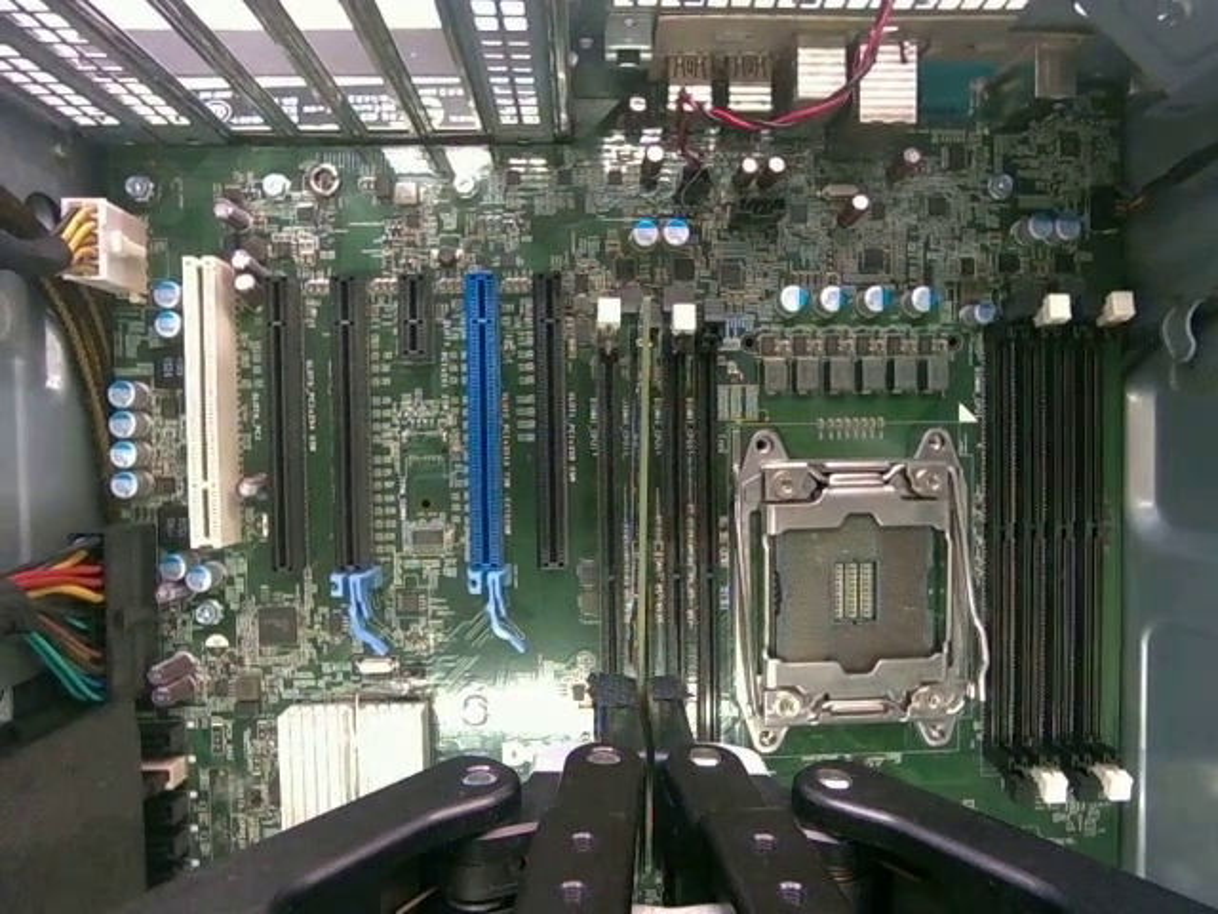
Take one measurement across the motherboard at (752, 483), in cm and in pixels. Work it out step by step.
Actual size ≈ 31.8 cm
Opposite edges: (115, 491), (1118, 479)
Size in pixels = √((1118 − 115)² + (491 − 479)²) = 1003 px
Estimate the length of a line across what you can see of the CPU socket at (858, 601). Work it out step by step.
Actual size ≈ 8.3 cm
Opposite edges: (854, 462), (863, 721)
Size in pixels = √((863 − 854)² + (721 − 462)²) = 259 px
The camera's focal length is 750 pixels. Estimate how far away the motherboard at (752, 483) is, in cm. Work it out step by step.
Distance = focal length × actual size ÷ size in pixels = 750 × 31.8 ÷ 1003 = 23.8 cm
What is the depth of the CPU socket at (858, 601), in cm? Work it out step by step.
Distance = focal length × actual size ÷ size in pixels = 750 × 8.3 ÷ 259 = 24.0 cm
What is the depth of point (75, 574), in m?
0.20
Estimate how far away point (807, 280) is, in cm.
23.9
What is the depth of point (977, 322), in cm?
23.6
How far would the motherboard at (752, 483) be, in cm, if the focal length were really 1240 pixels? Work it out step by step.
Distance = focal length × actual size ÷ size in pixels = 1240 × 31.8 ÷ 1003 = 39.3 cm
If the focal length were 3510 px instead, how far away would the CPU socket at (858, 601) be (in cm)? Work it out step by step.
Distance = focal length × actual size ÷ size in pixels = 3510 × 8.3 ÷ 259 = 112.5 cm
